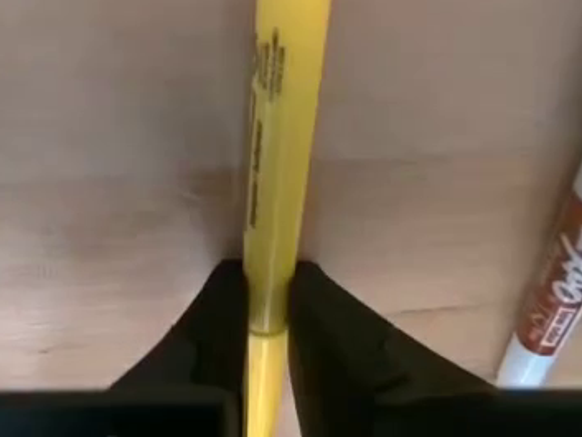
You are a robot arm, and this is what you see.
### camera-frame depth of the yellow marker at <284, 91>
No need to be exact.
Roughly 7 centimetres.

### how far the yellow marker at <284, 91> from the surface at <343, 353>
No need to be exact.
Roughly 3 centimetres.

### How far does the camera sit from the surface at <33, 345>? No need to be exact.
Roughly 10 centimetres.

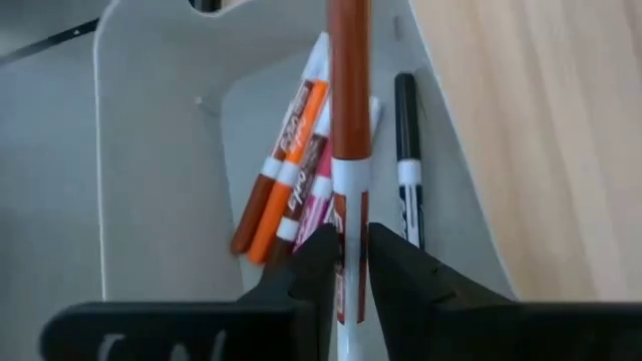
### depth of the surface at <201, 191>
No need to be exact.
Roughly 18 centimetres.

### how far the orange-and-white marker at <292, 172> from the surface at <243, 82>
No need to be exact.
Roughly 8 centimetres.

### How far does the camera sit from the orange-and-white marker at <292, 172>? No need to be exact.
Roughly 18 centimetres.

